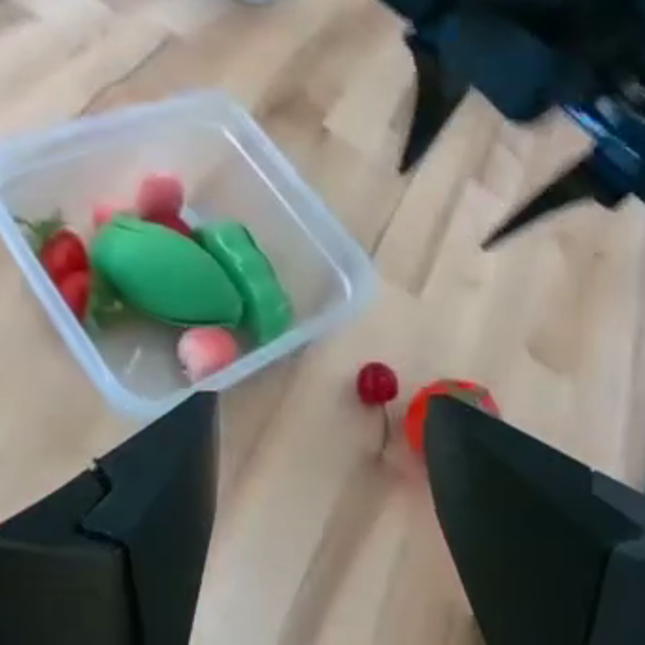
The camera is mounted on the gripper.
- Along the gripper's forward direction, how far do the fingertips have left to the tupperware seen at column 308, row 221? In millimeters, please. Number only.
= 279
